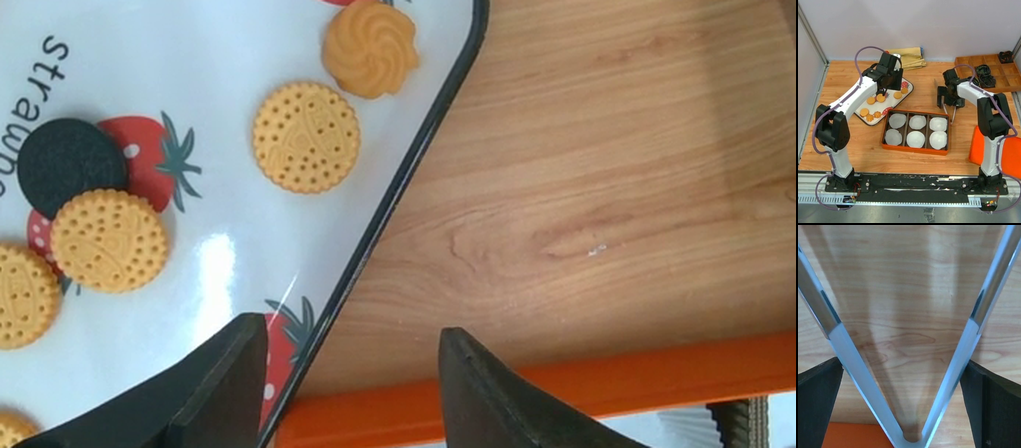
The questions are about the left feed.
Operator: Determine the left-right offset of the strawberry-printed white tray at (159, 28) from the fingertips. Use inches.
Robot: Left: 3.4in.
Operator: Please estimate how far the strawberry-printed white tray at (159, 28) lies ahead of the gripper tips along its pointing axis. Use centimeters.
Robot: 17.0cm.
